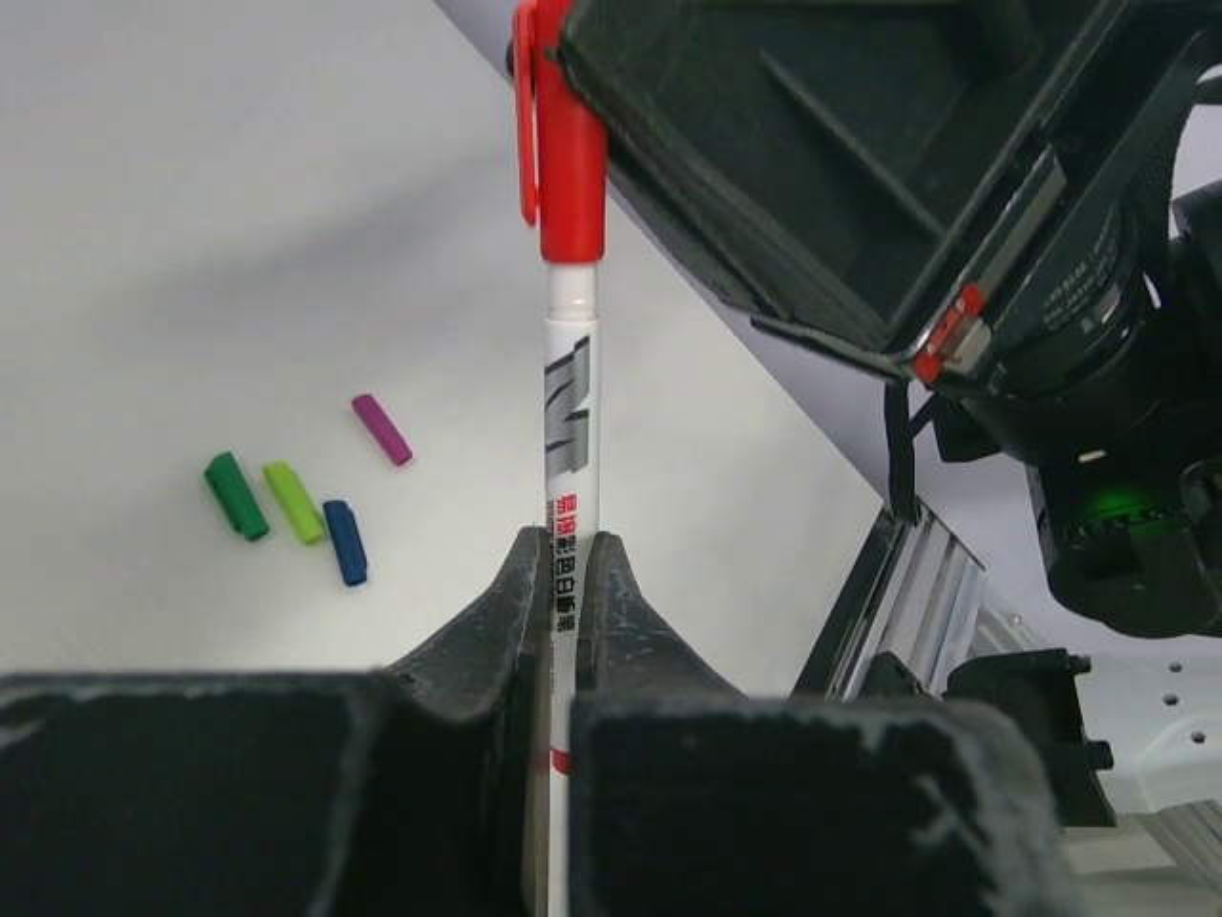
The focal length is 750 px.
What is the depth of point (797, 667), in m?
0.49
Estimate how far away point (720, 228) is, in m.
0.13
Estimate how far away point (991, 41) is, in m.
0.14
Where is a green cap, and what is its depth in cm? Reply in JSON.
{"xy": [226, 482], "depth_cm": 33.3}
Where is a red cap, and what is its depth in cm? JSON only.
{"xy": [566, 199], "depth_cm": 12.7}
